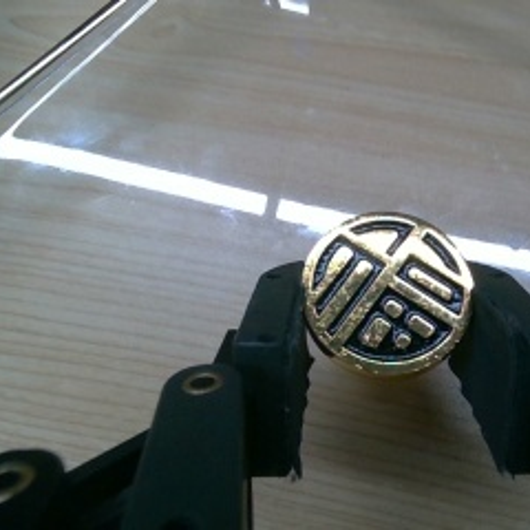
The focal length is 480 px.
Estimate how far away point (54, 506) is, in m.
0.052
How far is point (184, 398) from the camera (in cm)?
6.4
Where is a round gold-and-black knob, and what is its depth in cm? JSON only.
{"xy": [387, 294], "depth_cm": 9.0}
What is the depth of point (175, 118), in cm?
16.3
